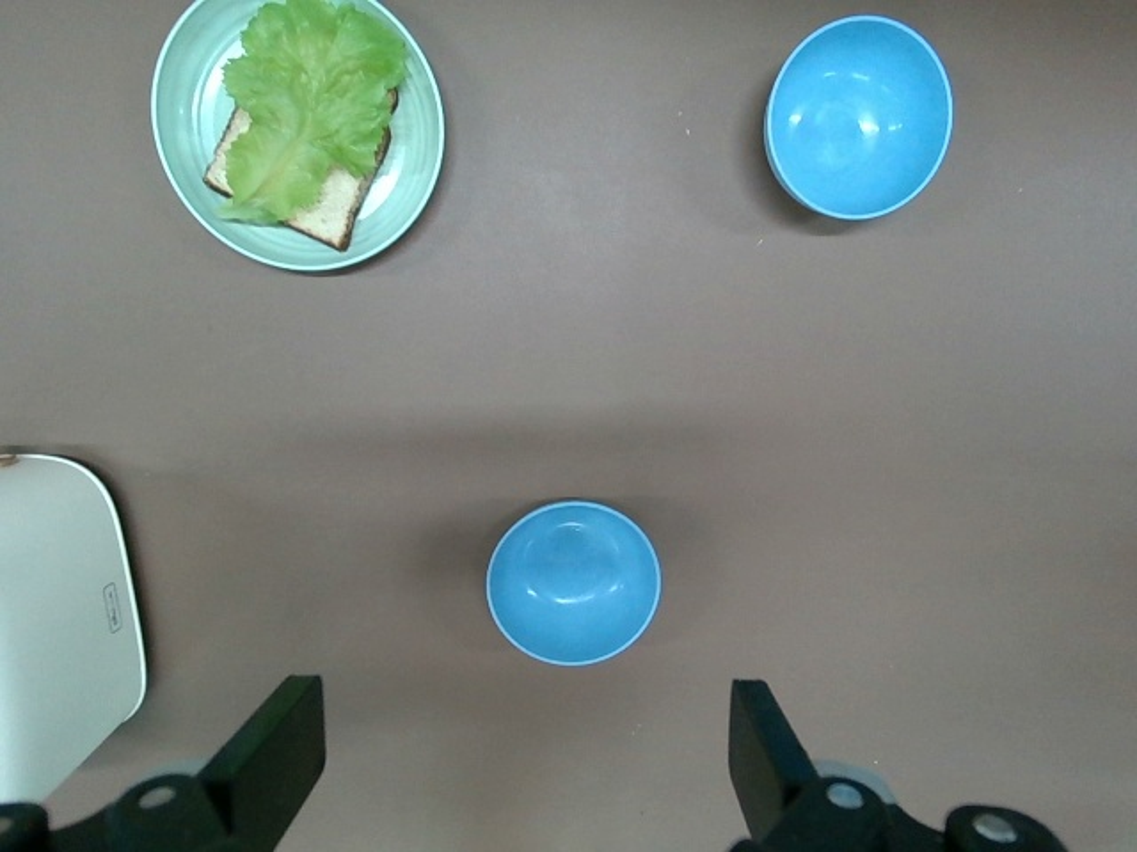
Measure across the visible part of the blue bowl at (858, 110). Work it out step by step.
Real size ≈ 13.2 cm
Edge pixels: (766, 118), (951, 118)
Size in the image = 951 − 766 = 185 px
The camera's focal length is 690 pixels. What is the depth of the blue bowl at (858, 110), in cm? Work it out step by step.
Distance = focal length × real size ÷ size in the image = 690 × 13.2 ÷ 185 = 49.2 cm
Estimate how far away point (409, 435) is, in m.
0.56
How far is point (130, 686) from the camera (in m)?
0.55
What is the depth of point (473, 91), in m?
0.51
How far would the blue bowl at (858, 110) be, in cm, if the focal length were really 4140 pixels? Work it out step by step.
Distance = focal length × real size ÷ size in the image = 4140 × 13.2 ÷ 185 = 295.4 cm
